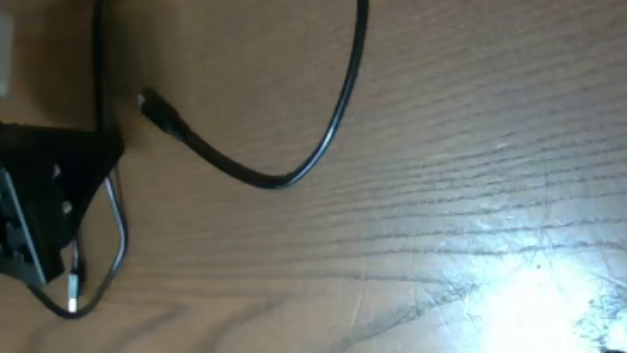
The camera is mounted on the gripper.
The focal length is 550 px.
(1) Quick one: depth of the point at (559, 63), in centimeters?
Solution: Roughly 22.0 centimeters.
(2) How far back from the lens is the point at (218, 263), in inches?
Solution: Roughly 13.1 inches.
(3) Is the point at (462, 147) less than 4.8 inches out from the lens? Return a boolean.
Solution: False
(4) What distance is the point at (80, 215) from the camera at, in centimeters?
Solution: Roughly 29.7 centimeters.
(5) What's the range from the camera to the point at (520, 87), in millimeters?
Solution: Roughly 229 millimeters.
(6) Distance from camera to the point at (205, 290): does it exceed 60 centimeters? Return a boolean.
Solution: False
